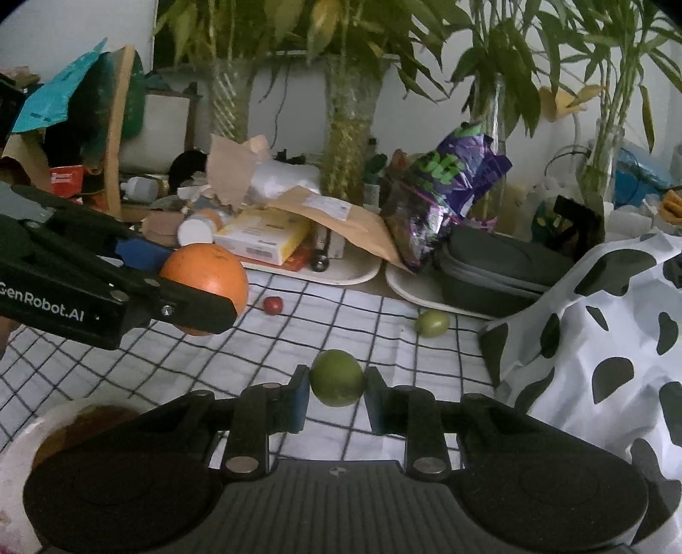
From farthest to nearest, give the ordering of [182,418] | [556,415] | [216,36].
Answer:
[216,36] → [556,415] → [182,418]

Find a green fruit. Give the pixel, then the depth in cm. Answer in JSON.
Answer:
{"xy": [336, 377], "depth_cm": 13.3}

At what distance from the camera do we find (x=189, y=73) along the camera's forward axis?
0.896 metres

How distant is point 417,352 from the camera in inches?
12.39

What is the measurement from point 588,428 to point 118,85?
1125 mm

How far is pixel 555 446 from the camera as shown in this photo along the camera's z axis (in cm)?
5.2

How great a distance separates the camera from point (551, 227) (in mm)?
413

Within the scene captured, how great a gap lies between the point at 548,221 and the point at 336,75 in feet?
1.292

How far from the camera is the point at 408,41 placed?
0.409m

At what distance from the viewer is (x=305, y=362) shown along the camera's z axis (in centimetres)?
29.3

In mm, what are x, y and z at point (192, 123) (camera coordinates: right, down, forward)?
(-498, -603, 910)

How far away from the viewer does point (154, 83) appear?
0.754 m

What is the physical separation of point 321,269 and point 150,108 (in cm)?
85.8

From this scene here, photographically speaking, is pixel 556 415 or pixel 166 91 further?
pixel 166 91

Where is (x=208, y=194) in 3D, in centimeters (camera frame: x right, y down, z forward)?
(-18.7, -14.9, 42.3)

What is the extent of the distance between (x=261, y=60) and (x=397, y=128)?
58.2cm

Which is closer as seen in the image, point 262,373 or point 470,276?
point 262,373

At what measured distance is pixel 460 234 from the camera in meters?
0.385
